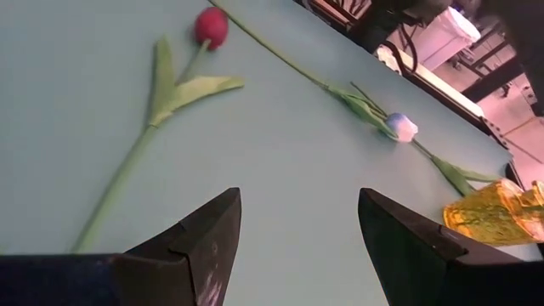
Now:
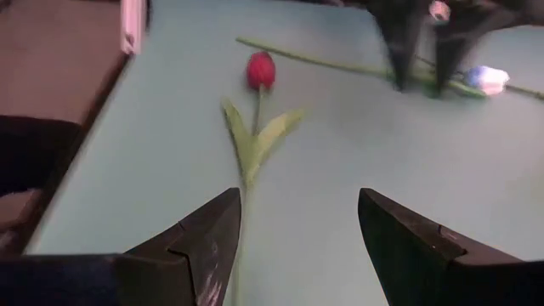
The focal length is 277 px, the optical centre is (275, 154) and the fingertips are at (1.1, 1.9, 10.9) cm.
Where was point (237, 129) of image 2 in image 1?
[163, 67]
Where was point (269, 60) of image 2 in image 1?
[225, 20]
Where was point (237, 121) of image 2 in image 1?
[166, 60]
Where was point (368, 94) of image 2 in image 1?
[304, 97]
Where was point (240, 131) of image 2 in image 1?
[166, 71]
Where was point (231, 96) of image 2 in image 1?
[170, 39]
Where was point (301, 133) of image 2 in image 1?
[227, 102]
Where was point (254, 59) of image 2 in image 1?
[209, 11]
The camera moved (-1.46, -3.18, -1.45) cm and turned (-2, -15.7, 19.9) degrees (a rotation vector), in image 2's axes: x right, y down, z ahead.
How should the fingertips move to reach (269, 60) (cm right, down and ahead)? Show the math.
Match in image 1: (225, 20)
Lens distortion: small
Corrected for the turn = (225, 20) rotated by (2, 15.7, -19.9) degrees = (256, 25)
Shift in y = 25 - 60 = -35 px
Pixels from centre = 25 - 154 = -129 px
Depth = (focal length × move down - pixels from centre × move ahead) / shift = (277 × (-3.18) - (-129) × (-1.45)) / (-35) = (-880.86 - 187.05) / (-35) = -1067.91 / (-35) = 30.5 cm
Right of the camera = (x - centre x) × depth / focal length = (269 - 275) × 30.5 / 277 = -0.7 cm
Down from the camera = (y - centre y) × depth / focal length = (60 - 154) × 30.5 / 277 = -10.4 cm
From the fingertips = (right, down, depth) - fingertips = (-0.7, -10.4, 30.5) - (1.1, 1.9, 10.9) = (-1.8, -12.3, 19.6) cm
Would closing now pinch that exact spot? no
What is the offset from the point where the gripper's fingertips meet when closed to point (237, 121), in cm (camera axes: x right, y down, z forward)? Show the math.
Match in image 1: (166, 60)
Lens distortion: small
Corrected for the turn = (166, 60) rotated by (2, 15.7, -19.9) degrees = (220, 85)
Shift in y = 85 - 121 = -36 px
Pixels from centre = 85 - 154 = -69 px
Depth = (focal length × move down - pixels from centre × move ahead) / shift = (277 × (-3.18) - (-69) × (-1.45)) / (-36) = (-880.86 - 100.05) / (-36) = -980.91 / (-36) = 27.2 cm
Right of the camera = (x - centre x) × depth / focal length = (237 - 275) × 27.2 / 277 = -3.7 cm
Down from the camera = (y - centre y) × depth / focal length = (121 - 154) × 27.2 / 277 = -3.2 cm
From the fingertips = (right, down, depth) - fingertips = (-3.7, -3.2, 27.2) - (1.1, 1.9, 10.9) = (-4.8, -5.1, 16.3) cm
Would closing now pinch that exact spot? no
